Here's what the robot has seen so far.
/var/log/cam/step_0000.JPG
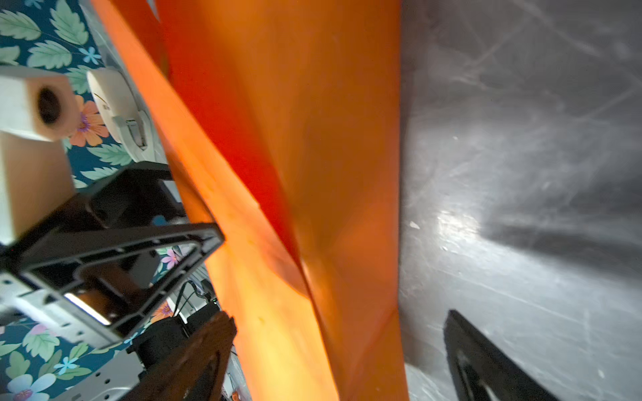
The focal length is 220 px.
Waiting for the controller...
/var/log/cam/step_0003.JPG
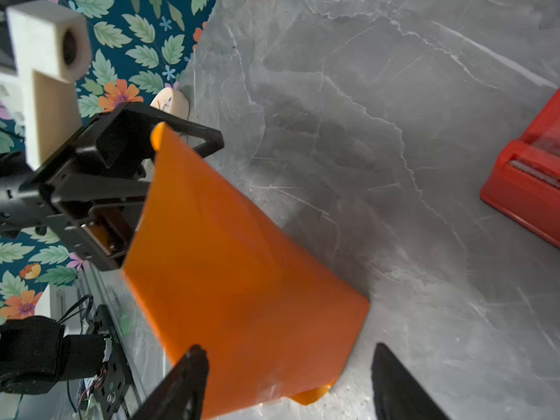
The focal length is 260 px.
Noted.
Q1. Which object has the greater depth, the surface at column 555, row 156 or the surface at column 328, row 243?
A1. It would be the surface at column 328, row 243.

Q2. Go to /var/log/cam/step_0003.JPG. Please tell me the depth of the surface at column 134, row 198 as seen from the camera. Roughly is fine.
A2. About 6 inches from the camera.

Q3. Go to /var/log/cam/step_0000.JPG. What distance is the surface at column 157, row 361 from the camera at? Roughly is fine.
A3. Estimated at 15 inches.

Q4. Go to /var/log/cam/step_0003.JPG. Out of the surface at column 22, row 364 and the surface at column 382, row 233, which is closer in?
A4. The nearer one is the surface at column 382, row 233.

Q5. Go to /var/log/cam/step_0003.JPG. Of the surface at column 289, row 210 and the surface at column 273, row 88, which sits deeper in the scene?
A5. The farther one is the surface at column 273, row 88.

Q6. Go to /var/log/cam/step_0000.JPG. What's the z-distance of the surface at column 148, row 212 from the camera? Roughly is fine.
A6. Close to 8 inches.

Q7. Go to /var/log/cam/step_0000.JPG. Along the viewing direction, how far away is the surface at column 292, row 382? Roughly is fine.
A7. It's roughly 6 inches from the lens.

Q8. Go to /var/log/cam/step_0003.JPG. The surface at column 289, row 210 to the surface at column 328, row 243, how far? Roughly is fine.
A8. My estimate is 3 inches.

